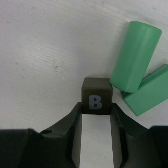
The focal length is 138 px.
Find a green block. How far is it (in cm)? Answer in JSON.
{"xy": [154, 90], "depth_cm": 14.0}
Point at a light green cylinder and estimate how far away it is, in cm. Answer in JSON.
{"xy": [135, 56], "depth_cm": 11.8}
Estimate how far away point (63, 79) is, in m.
0.155
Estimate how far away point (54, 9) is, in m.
0.129
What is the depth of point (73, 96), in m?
0.162
